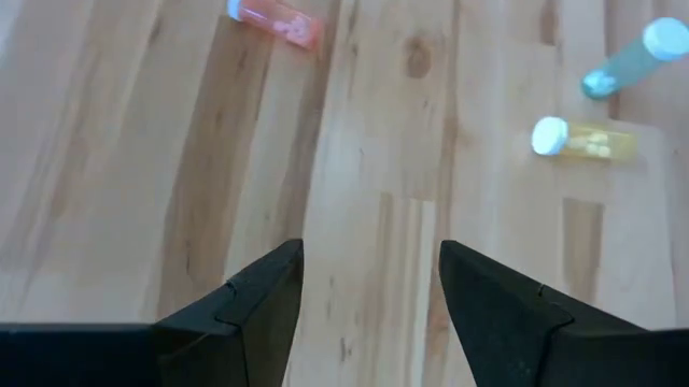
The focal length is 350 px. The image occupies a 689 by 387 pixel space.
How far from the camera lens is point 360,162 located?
0.779 feet

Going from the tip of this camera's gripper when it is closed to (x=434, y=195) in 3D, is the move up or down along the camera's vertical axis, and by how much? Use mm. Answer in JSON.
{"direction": "up", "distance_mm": 20}

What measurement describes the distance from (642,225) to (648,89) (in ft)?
0.37

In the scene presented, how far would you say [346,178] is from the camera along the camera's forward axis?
234mm

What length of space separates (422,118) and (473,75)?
2.21 inches

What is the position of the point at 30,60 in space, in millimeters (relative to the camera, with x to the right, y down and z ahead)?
(-212, -91, 231)

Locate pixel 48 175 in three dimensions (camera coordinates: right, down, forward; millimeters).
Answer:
(-185, -13, 214)

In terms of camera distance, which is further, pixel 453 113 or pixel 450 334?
pixel 453 113

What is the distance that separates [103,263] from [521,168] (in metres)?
0.28

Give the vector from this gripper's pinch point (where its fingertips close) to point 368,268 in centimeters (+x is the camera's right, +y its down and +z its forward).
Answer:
(0.4, 2.6, 11.2)

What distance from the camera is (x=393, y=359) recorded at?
0.21m

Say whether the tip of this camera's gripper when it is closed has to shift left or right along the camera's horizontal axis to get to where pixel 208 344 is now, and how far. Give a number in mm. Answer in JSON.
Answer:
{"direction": "left", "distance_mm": 28}

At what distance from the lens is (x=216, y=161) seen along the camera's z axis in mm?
228

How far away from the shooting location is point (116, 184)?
0.22 metres

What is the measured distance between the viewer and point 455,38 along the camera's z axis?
270 mm

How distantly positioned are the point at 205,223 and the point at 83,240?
2.80 inches

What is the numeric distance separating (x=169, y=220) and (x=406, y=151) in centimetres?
16.1

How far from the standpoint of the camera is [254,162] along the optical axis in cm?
23.0

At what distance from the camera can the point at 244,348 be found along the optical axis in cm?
5.8

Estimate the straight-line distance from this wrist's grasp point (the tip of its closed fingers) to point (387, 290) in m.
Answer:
0.12

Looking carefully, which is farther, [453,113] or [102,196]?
[453,113]

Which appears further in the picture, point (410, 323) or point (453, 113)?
point (453, 113)

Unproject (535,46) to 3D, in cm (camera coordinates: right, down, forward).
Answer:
(15.0, -11.9, 27.5)

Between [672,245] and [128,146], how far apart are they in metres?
0.38

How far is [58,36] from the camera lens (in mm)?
237
